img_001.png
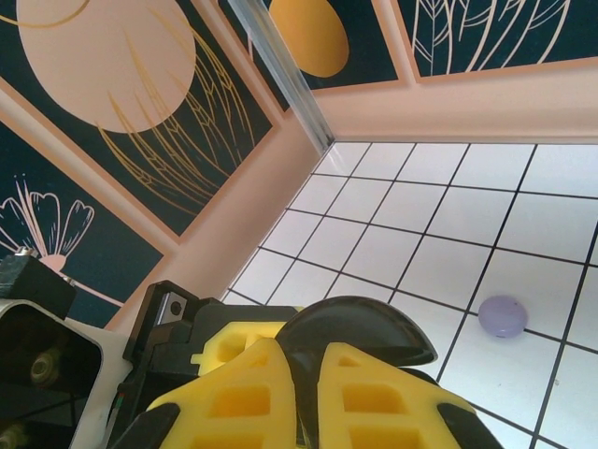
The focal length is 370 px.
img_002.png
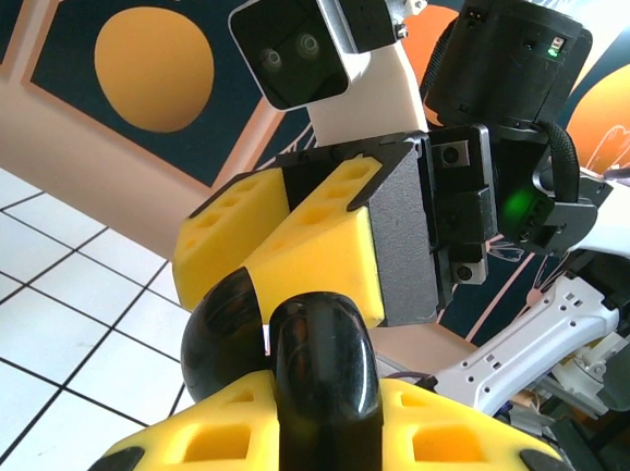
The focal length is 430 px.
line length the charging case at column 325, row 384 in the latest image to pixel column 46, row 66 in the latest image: 0.759 metres
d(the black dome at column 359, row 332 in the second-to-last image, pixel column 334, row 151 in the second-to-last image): 0.747 metres
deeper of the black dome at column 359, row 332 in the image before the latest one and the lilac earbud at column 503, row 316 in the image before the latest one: the lilac earbud
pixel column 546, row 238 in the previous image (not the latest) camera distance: 0.461 metres
